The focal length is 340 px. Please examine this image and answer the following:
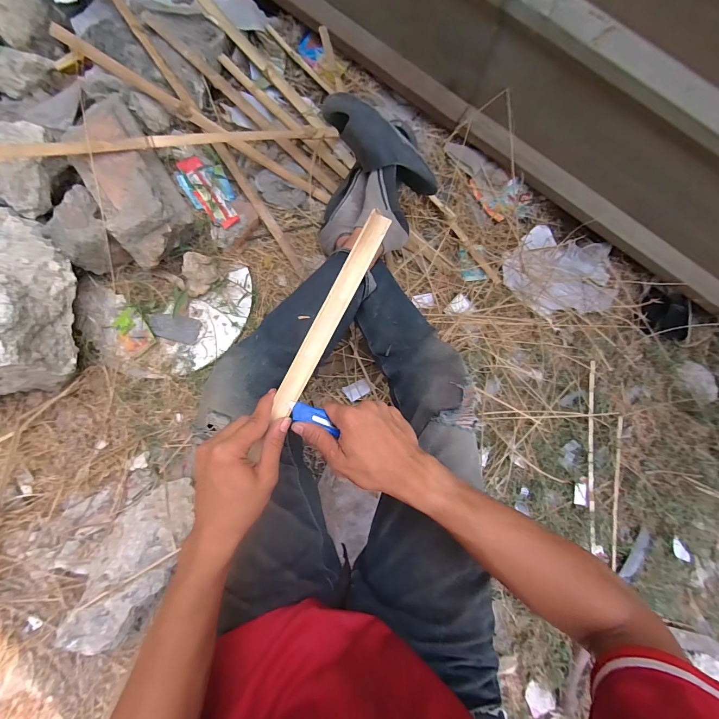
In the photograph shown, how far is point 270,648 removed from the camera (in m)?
0.390

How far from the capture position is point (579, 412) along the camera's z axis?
0.766 metres

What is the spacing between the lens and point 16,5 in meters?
0.727

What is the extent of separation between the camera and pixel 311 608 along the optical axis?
408mm

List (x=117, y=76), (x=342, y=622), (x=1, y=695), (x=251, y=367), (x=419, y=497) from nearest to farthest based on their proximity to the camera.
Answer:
(x=419, y=497), (x=342, y=622), (x=251, y=367), (x=1, y=695), (x=117, y=76)

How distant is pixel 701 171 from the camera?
2.357ft

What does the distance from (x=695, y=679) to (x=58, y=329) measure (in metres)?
0.950

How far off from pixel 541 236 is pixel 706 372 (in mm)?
521

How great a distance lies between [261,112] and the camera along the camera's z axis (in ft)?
2.797

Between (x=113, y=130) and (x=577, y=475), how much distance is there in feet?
3.980

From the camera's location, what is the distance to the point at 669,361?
83.0 centimetres

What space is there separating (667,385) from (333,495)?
0.849 m

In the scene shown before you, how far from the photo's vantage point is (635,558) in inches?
29.49

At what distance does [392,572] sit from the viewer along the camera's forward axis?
1.516 ft

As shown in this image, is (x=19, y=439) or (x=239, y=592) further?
(x=19, y=439)

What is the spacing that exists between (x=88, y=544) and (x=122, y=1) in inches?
47.22

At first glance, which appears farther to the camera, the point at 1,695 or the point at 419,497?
the point at 1,695

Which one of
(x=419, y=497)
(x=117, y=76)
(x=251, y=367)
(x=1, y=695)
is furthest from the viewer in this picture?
(x=117, y=76)

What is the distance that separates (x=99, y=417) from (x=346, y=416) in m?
0.647

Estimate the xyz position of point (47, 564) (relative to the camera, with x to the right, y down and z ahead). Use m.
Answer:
(-0.607, 0.399, 0.656)

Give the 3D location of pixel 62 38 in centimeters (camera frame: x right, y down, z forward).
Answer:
(-62.9, -67.9, 71.3)

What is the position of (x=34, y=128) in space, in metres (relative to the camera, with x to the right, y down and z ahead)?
(-0.628, -0.445, 0.651)
